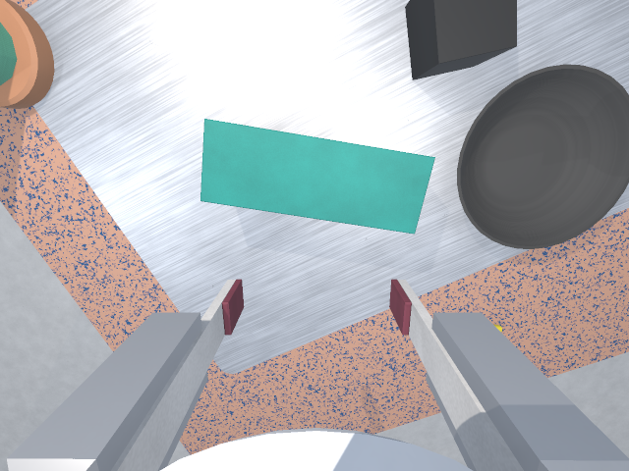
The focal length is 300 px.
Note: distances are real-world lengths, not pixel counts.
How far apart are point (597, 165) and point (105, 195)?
0.48 metres

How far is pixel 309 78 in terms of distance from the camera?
27.5 centimetres

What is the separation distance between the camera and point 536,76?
24.3cm

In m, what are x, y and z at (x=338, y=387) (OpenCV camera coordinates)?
(0.030, 0.191, 0.379)

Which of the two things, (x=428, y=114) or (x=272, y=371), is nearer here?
(x=428, y=114)

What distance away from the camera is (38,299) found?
133.8 centimetres

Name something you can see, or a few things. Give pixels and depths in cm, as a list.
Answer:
- bowl [546, 157]: 29.3 cm
- block [313, 177]: 22.0 cm

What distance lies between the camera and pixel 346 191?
22.3 cm

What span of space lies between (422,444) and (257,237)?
1.81m

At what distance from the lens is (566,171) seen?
0.966 ft

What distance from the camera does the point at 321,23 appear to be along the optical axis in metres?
0.26

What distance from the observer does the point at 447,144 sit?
0.29m

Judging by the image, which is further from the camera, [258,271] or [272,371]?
[272,371]

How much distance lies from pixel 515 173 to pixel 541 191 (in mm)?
35

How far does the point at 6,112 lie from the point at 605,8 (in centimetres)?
54.6

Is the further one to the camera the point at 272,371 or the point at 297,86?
the point at 272,371

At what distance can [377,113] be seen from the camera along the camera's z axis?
0.931ft

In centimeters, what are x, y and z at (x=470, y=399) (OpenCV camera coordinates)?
(3.2, 3.3, 6.1)
